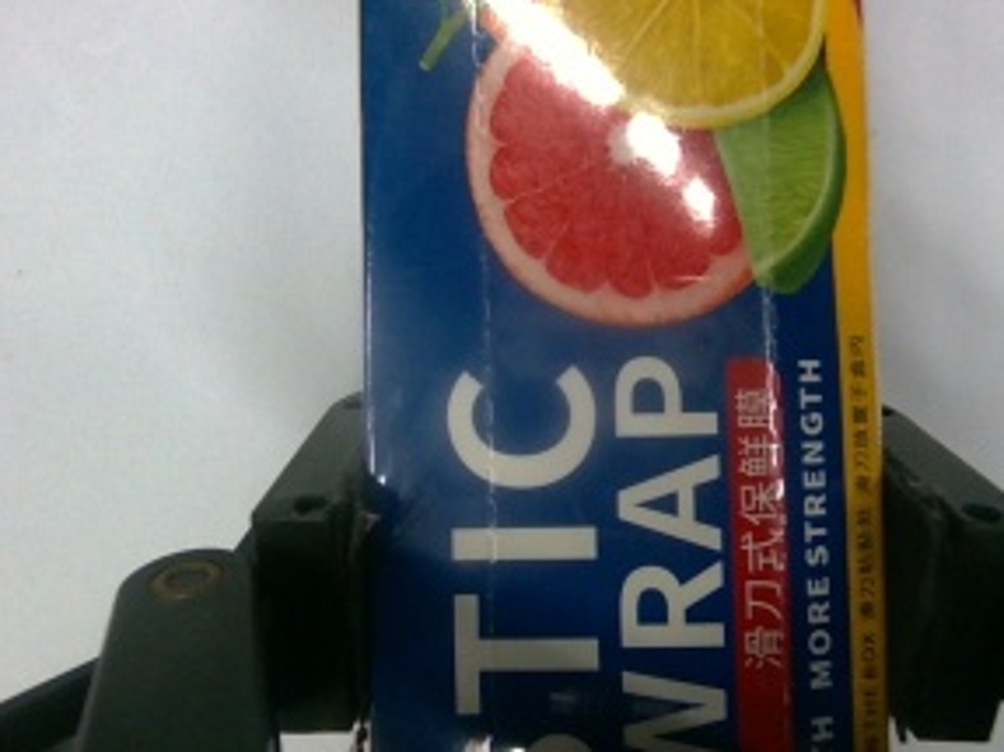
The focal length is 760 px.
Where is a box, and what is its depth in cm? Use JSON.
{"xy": [627, 417], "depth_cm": 6.9}
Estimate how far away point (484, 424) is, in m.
0.069
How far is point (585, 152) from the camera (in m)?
0.070
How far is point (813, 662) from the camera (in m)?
0.068
